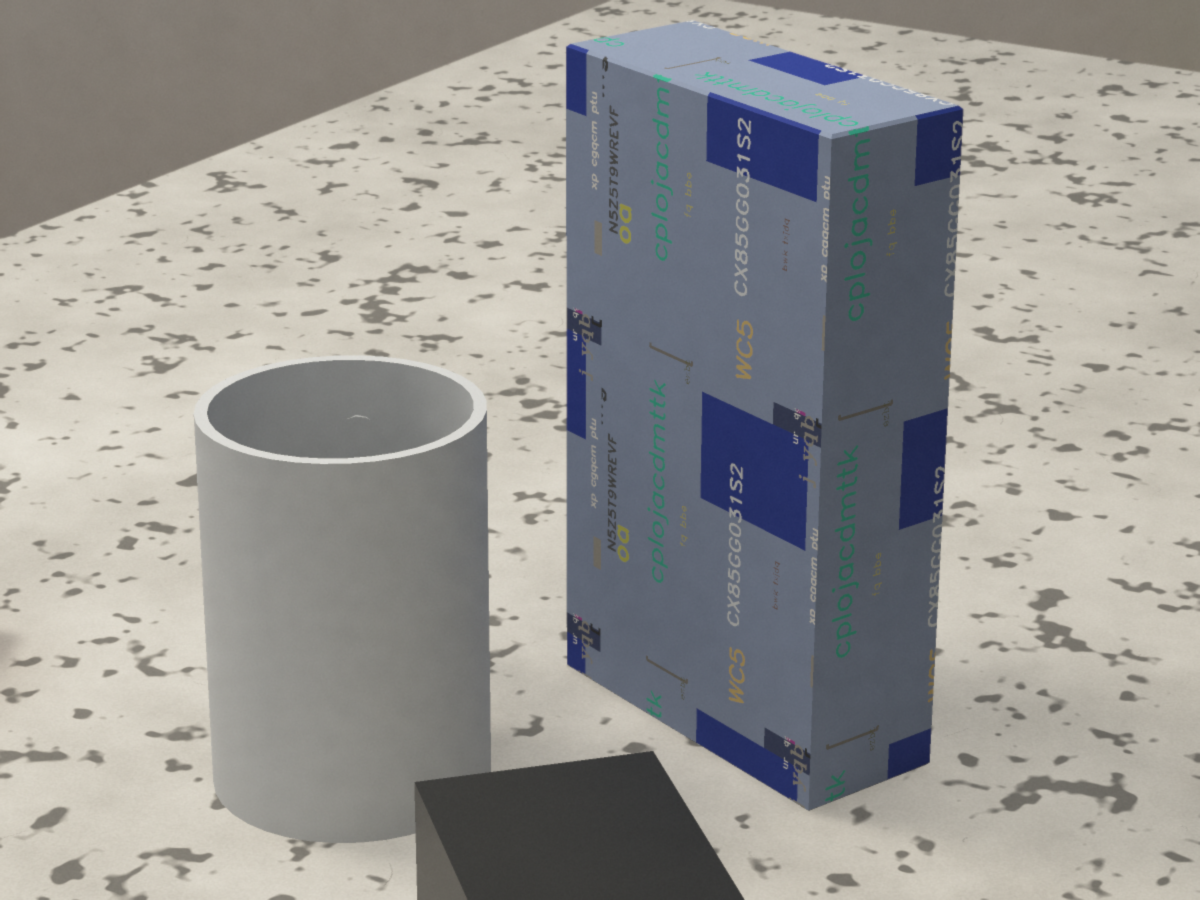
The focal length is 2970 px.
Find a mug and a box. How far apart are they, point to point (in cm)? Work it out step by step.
Mug: at (343, 590), depth ≈ 66.6 cm
Box: at (758, 399), depth ≈ 68.2 cm
Offset in the image plane ≈ 10.3 cm
Depth offset = 68.2 − 66.6 = 1.6 cm
Distance = √(offset in the image plane² + depth offset²) = √(10.3² + 1.6²) = 10.4 cm
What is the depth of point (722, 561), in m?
0.708
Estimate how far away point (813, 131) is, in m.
0.645
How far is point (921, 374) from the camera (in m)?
0.681
